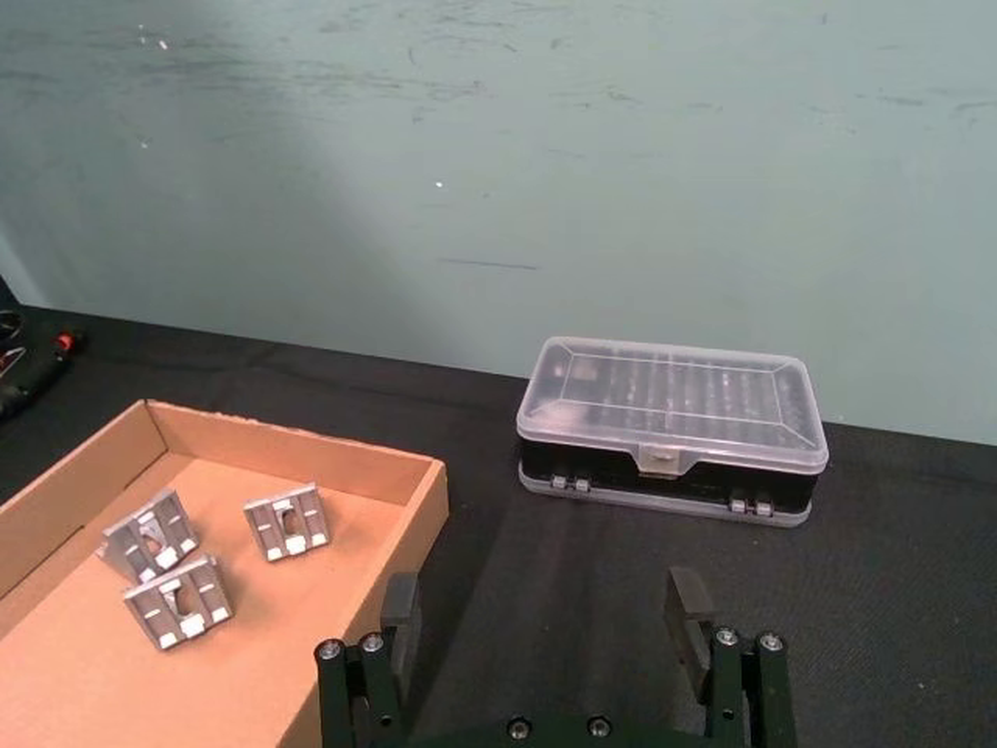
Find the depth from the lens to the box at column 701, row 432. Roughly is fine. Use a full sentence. The distance from the camera to the box at column 701, row 432 is 31 centimeters.
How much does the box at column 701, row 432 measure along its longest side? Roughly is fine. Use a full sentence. The estimated length of the box at column 701, row 432 is 16 centimeters.
